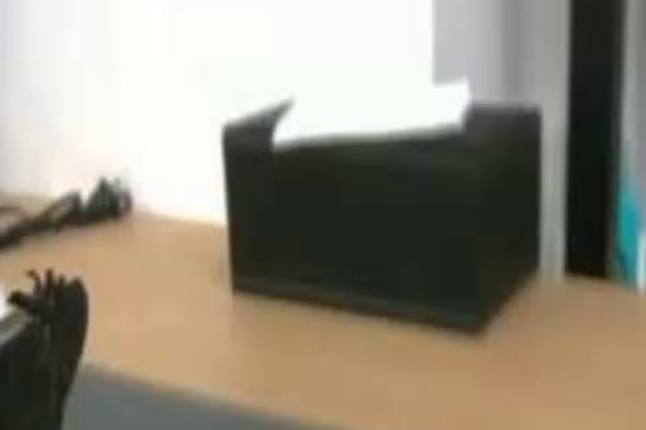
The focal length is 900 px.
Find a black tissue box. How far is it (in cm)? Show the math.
Position in the image: (386, 209)
Opposite edges: (224, 181), (539, 216)
Span in the image = sqrt((539 - 224)^2 + (216 - 181)^2) = 317 px
Real span: about 22.7 cm
Distance from the camera = focal length * real span / span in the image = 900 * 22.7 / 317 = 64.4 cm
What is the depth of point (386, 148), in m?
0.586
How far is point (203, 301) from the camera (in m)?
0.663
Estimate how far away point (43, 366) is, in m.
0.113
